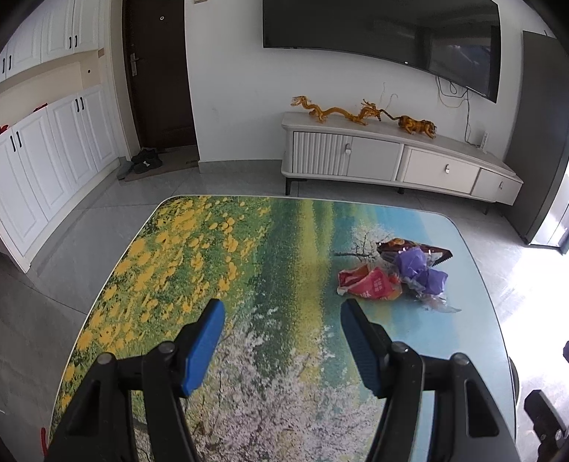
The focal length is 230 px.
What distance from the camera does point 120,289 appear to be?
0.827 ft

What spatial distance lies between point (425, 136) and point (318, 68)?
28.57 inches

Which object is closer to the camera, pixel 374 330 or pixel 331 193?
pixel 374 330

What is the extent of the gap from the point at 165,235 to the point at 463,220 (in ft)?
5.18

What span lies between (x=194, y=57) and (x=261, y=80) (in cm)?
45.8

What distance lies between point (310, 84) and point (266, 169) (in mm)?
624

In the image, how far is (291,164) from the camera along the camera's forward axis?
1140mm

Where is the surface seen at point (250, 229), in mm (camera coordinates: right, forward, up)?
(-52, 343, 3)

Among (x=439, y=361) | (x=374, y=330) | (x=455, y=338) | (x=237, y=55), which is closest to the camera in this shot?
(x=439, y=361)

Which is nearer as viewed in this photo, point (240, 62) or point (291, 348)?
point (291, 348)

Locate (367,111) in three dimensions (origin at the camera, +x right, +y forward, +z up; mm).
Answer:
(457, 1071, 661)

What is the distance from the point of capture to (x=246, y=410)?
6.14 inches

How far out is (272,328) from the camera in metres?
0.22

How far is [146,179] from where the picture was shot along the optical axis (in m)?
1.53

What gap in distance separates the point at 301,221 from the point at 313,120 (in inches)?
35.87

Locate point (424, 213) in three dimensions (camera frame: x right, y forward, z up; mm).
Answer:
(267, 376, 37)

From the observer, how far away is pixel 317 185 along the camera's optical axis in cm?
135.2

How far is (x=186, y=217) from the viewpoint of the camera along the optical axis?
14.51 inches

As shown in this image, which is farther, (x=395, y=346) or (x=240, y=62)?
(x=240, y=62)

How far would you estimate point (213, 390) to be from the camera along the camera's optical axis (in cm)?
16.9

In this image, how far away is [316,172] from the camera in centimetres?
116.3

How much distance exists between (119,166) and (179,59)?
1183 mm

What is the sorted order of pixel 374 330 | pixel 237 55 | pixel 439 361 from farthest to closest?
pixel 237 55 > pixel 374 330 > pixel 439 361
